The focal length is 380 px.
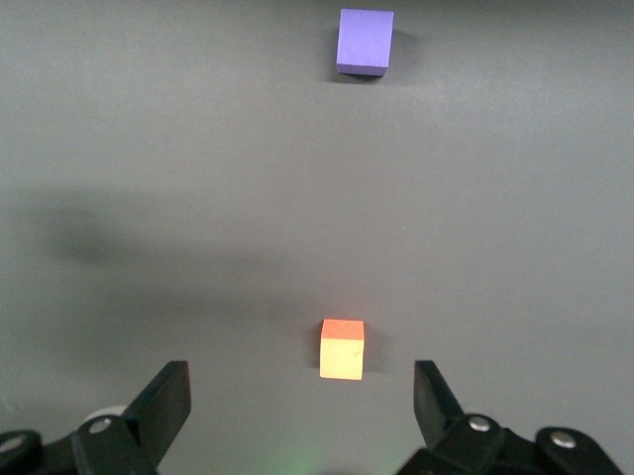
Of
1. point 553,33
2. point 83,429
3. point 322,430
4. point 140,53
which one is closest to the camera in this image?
point 83,429

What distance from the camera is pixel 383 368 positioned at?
23.72 inches

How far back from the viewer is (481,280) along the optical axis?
55.7cm

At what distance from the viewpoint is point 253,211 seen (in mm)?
560

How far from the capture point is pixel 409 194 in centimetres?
53.7

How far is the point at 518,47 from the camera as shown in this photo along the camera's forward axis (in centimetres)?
48.3

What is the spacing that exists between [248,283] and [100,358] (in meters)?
0.297

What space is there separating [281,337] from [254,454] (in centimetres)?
23.2

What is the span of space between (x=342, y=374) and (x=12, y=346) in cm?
56.6

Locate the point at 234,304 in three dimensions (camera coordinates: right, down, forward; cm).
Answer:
(-13.3, 10.2, 59.7)

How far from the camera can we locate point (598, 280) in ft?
1.780

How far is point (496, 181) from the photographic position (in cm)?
52.3

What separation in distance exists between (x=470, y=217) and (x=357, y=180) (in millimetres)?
167

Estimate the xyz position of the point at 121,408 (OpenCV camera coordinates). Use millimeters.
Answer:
(-343, 293, 658)

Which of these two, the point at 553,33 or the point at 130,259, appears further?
the point at 130,259

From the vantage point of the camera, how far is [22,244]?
603 millimetres

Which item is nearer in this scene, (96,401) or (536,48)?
(536,48)

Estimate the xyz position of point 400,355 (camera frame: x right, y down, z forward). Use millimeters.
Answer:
(126, 182, 595)

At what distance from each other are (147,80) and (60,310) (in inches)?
15.63

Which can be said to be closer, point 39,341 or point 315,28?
point 315,28

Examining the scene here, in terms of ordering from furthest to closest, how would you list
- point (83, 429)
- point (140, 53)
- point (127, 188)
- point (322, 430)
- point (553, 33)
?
point (322, 430)
point (127, 188)
point (140, 53)
point (553, 33)
point (83, 429)

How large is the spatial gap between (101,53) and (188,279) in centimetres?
34.2

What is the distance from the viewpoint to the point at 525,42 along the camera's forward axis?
1.579 ft
